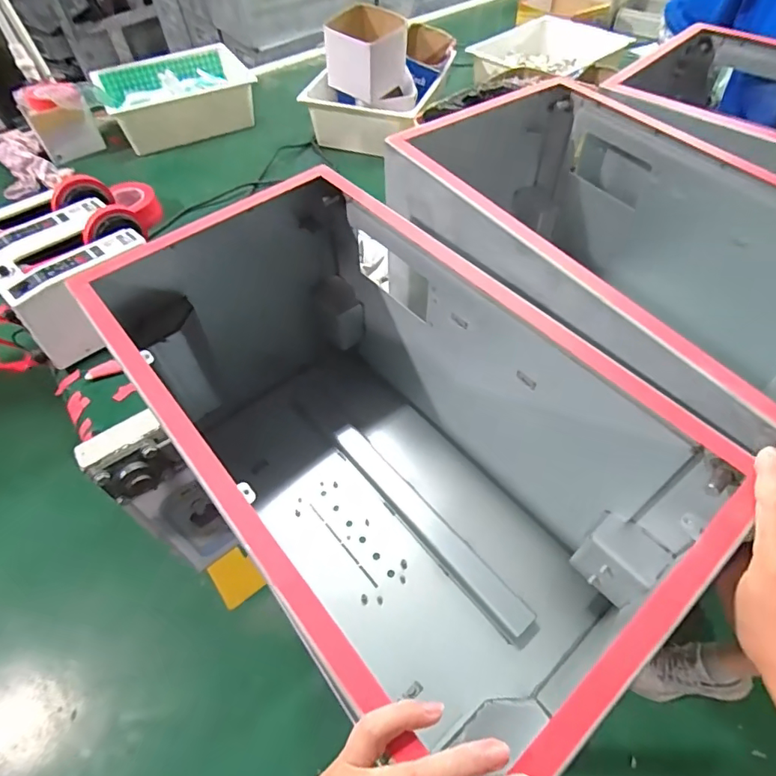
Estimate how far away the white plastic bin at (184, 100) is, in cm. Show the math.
Endpoints: (109, 116), (257, 78)
Physical span ≈ 40.4 cm
Apparent span = √((257 − 109)² + (116 − 78)²) = 153 px
Focal length ≈ 500 px
Distance = focal length × physical span / apparent span = 500 × 40.4 / 153 = 132.0 cm
